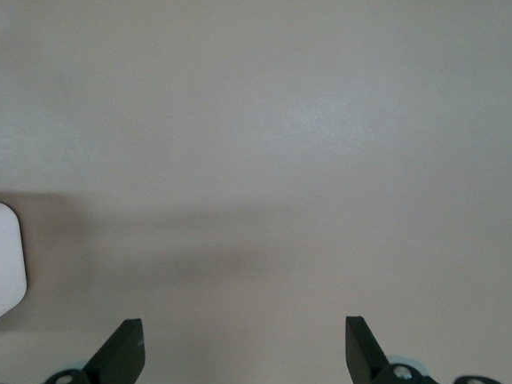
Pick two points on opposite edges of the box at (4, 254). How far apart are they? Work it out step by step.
Real size ≈ 18.2 cm
Edge pixels: (4, 204), (4, 314)
Size in pixels = 314 − 204 = 110 px
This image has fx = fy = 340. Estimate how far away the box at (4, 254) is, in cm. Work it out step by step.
Depth = focal length × real size / size in pixels = 340 × 18.2 / 110 = 56.3 cm
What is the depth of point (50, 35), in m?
0.573
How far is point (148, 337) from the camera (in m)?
0.634
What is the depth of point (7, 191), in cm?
60.2
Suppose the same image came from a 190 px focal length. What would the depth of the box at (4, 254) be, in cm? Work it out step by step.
Depth = focal length × real size / size in pixels = 190 × 18.2 / 110 = 31.4 cm
